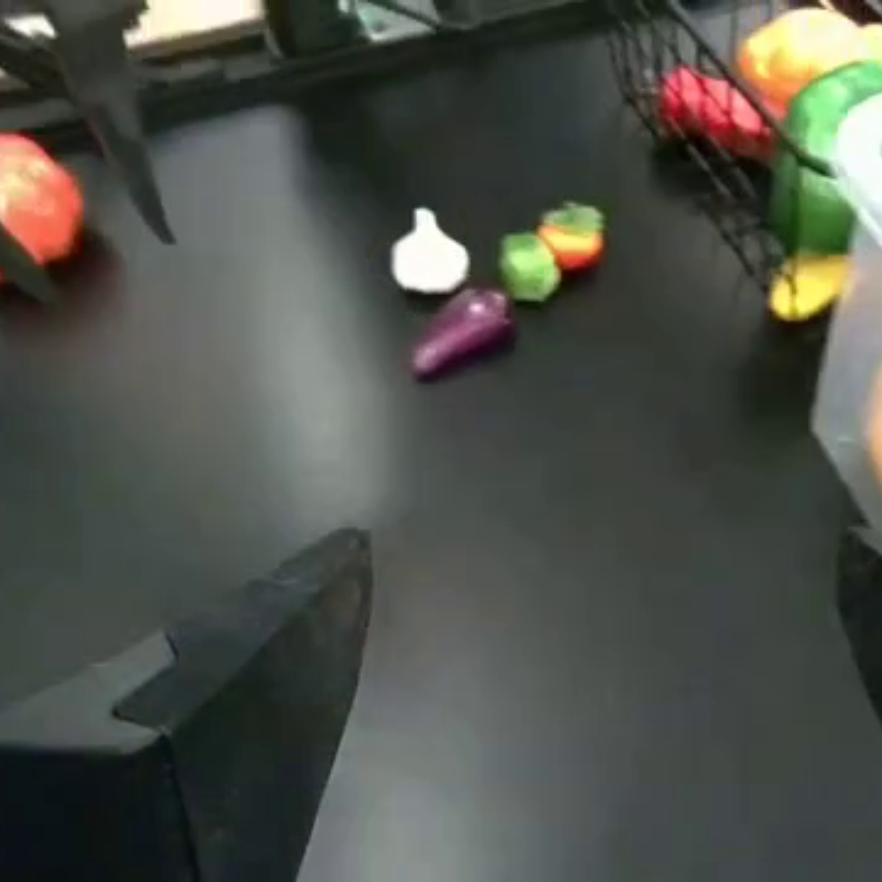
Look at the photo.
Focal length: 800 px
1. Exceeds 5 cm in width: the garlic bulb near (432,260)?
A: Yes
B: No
B
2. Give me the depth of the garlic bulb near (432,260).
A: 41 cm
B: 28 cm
A
